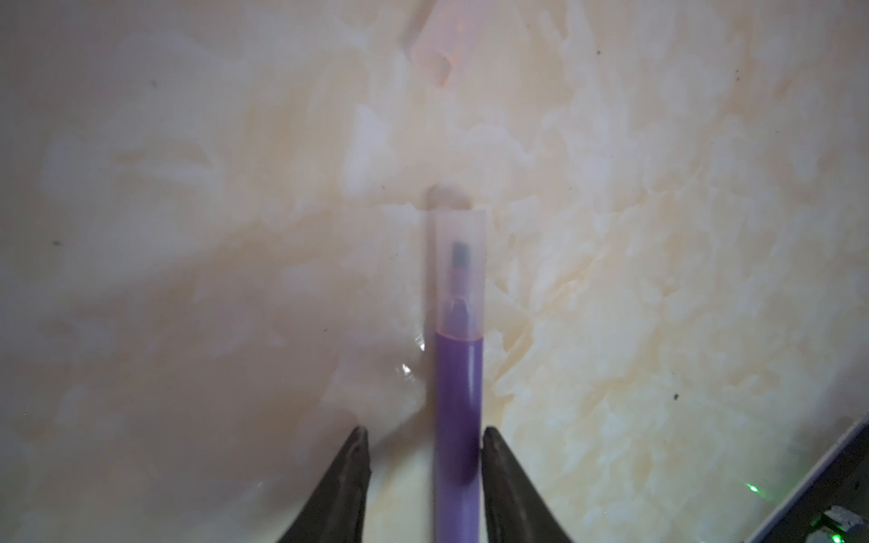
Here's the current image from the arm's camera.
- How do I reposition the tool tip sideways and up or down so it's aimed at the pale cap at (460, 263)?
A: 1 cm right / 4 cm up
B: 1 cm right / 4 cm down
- A
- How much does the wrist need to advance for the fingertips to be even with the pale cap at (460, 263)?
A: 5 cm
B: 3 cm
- B
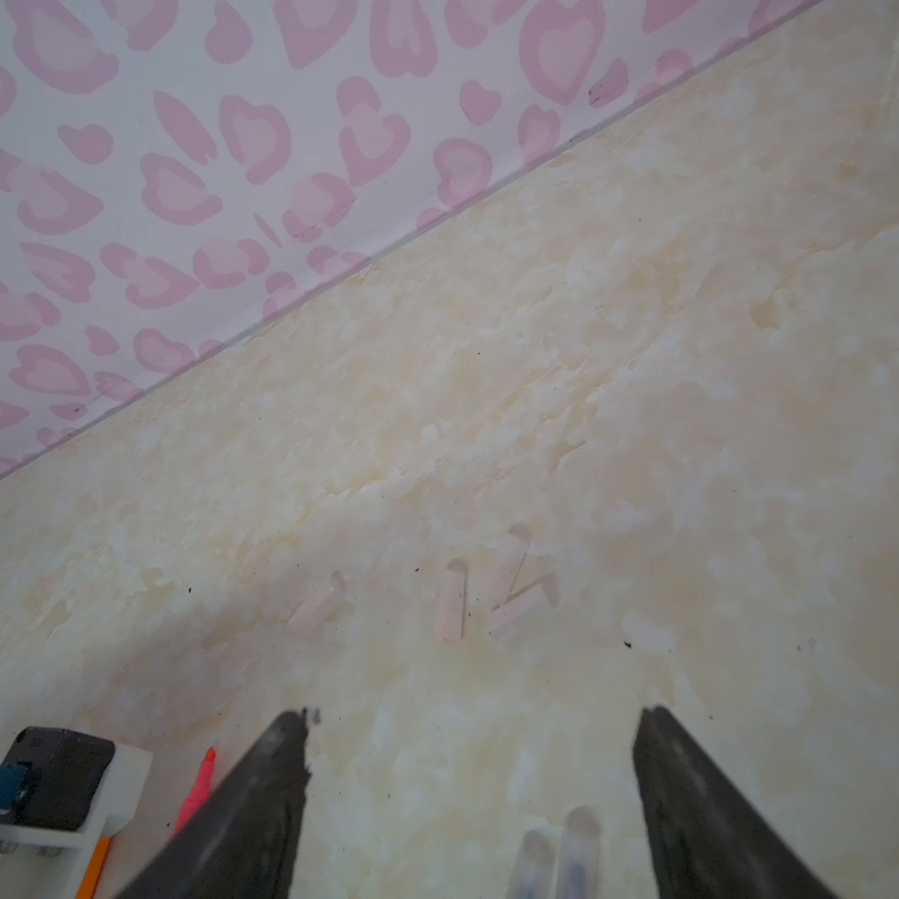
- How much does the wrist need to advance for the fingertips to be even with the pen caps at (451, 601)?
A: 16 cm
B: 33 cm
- A
